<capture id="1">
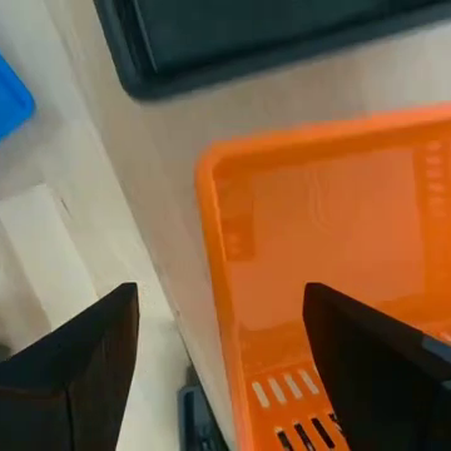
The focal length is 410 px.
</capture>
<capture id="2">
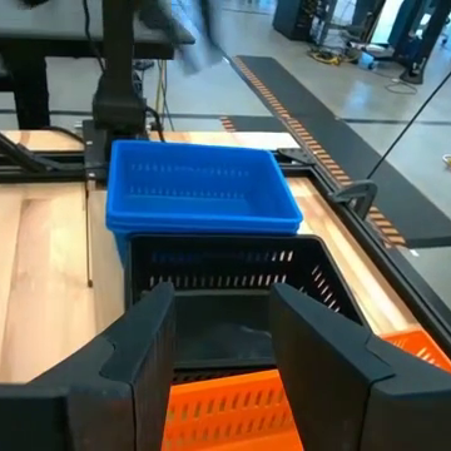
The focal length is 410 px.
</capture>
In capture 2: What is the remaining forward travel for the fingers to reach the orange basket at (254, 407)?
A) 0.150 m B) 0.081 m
B)

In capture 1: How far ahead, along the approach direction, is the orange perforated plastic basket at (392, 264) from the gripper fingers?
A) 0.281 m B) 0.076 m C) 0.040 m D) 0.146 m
B)

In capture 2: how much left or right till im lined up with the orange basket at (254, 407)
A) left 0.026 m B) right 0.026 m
B)

